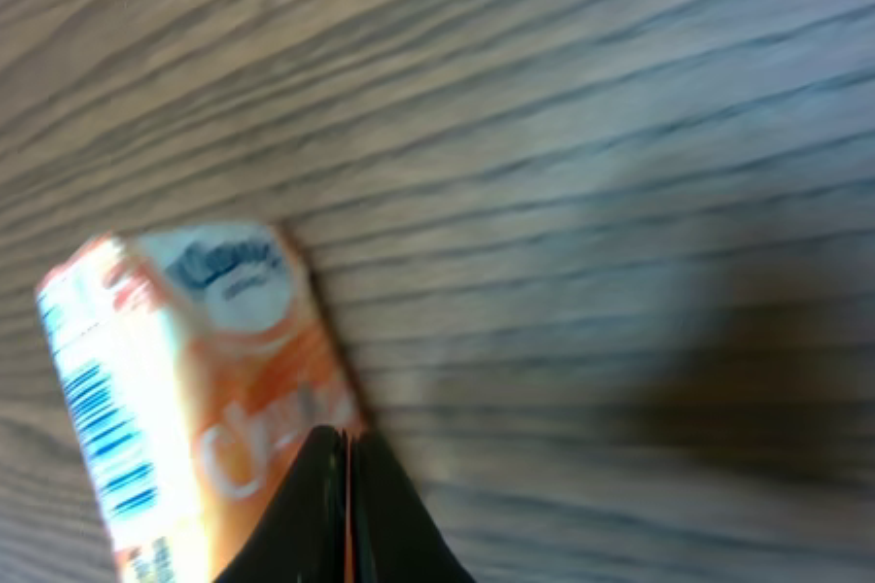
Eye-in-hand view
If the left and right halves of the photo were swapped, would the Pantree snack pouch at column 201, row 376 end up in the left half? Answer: no
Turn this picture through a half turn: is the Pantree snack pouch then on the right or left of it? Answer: right
